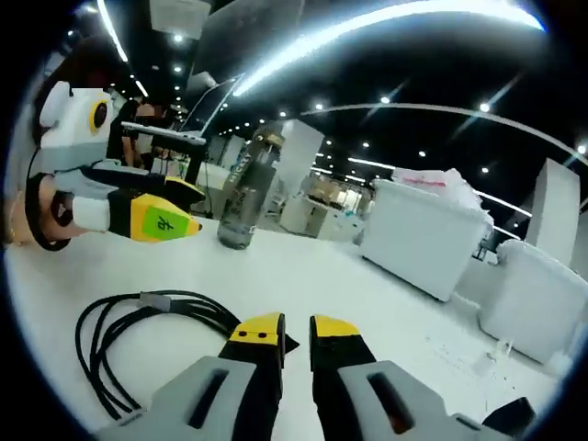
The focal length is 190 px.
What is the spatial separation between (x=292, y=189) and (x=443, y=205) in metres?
4.73

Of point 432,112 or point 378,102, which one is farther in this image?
point 378,102

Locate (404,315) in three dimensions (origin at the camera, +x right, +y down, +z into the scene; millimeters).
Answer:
(195, 183, 304)

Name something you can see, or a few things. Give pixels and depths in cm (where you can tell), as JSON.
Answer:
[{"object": "Velcro strap", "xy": [155, 301], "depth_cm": 12.8}, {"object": "black cable", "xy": [156, 344]}, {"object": "white desktop", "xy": [367, 303], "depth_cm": 31.9}]

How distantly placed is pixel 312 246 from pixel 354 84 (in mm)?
3361

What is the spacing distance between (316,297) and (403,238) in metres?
0.39

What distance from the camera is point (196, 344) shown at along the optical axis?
4.86 inches

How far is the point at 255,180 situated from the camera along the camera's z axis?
32.3 cm

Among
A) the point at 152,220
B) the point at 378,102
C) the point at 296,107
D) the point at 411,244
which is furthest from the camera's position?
the point at 296,107

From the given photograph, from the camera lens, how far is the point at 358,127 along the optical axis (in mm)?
4247

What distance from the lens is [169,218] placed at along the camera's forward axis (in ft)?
0.33

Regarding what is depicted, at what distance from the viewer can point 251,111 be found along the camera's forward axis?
4854 mm

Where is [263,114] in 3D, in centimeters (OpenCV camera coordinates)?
(-112.9, -301.4, 484.6)

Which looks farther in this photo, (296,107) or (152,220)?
(296,107)

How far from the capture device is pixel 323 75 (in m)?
2.76

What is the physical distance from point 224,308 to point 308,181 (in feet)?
13.80

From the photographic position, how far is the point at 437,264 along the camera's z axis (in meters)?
0.44

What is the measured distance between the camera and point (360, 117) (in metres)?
3.75
